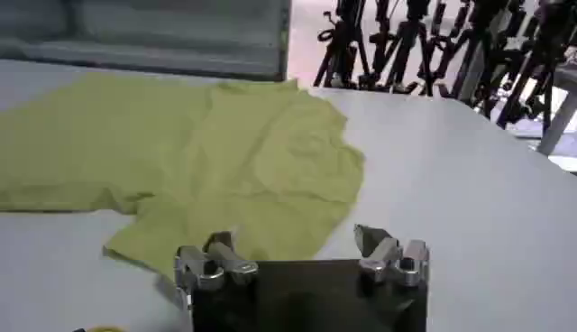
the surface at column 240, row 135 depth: 0.424 meters
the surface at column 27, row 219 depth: 0.250 meters
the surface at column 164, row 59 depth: 1.065 meters
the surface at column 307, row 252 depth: 0.248 meters
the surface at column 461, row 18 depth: 1.292 meters
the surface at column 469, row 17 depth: 1.258 meters
